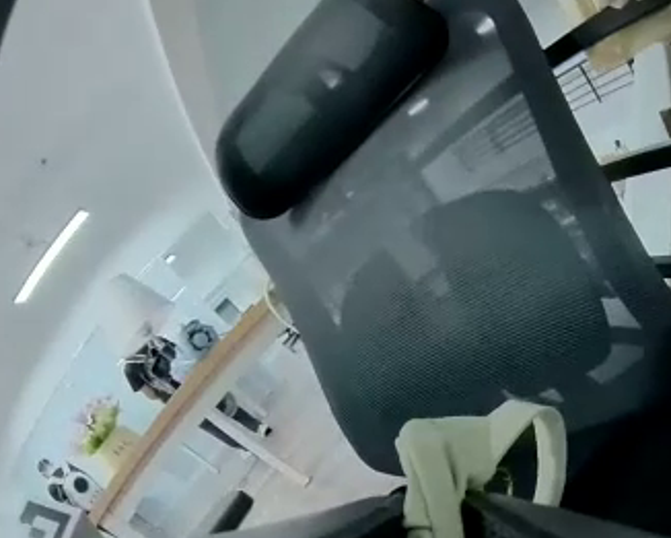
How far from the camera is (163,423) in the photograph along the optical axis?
55.9cm

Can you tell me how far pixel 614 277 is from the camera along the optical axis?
0.637ft

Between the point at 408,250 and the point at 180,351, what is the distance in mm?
473

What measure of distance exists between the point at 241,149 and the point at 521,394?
18.64 inches

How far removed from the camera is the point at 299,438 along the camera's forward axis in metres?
2.038

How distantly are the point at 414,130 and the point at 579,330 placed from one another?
0.280 m

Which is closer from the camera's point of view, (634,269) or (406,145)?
(634,269)

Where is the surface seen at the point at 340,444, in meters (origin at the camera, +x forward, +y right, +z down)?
(1.539, -0.017, 0.933)

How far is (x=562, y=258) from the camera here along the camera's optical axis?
0.752 ft

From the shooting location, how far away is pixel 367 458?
1.336 ft

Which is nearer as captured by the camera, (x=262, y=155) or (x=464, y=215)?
(x=464, y=215)

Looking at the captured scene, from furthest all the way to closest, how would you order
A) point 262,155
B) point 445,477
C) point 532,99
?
point 262,155
point 532,99
point 445,477

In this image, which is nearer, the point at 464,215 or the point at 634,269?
the point at 634,269

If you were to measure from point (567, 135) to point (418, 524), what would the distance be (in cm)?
31.4

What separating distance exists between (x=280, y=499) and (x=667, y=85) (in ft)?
16.384

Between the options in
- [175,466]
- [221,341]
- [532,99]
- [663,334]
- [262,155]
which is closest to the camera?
[663,334]

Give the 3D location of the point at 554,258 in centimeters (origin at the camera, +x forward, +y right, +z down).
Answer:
(23.5, 19.2, -1.8)

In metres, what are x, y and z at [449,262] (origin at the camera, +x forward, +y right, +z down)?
(0.315, 0.118, -0.010)

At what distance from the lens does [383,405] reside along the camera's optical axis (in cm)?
37.3

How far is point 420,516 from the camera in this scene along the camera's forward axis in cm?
7.7

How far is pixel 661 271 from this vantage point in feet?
0.981

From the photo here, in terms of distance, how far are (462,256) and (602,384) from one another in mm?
197

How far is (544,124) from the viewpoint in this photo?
243 millimetres
